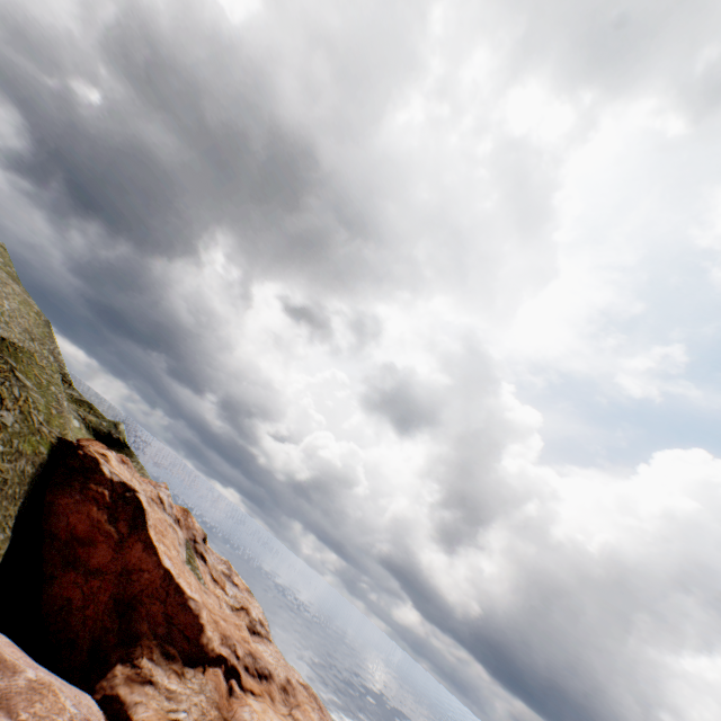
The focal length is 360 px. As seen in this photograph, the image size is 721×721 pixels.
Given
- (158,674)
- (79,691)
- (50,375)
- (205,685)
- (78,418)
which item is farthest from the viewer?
(78,418)

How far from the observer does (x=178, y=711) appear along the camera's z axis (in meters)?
27.0

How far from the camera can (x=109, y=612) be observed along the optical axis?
1120 inches

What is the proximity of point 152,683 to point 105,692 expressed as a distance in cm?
329

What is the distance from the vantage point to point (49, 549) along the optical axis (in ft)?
97.1

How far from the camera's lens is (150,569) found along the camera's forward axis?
31391 mm

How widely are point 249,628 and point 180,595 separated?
65.6ft

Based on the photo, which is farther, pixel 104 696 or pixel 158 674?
pixel 158 674

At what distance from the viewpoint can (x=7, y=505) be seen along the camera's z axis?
27719 millimetres

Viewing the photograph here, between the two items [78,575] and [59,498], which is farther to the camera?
[59,498]

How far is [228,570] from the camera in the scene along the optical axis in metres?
51.9

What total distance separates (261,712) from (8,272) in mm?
88075

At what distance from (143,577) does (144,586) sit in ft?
2.55

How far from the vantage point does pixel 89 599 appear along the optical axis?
2825 cm

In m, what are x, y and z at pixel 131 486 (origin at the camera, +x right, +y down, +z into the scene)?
(-22.26, 12.20, 35.00)

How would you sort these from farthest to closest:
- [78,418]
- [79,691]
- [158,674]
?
[78,418] > [158,674] > [79,691]

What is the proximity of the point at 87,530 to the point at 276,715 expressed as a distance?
2567 cm

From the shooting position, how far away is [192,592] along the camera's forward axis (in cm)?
3375

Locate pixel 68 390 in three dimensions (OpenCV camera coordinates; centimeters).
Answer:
(-4759, 486, 5869)

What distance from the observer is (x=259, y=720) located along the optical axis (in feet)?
106

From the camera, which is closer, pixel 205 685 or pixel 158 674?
pixel 158 674

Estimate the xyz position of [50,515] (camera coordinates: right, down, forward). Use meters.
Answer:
(-26.46, 13.21, 30.73)

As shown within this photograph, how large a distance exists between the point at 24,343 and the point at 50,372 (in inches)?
1003
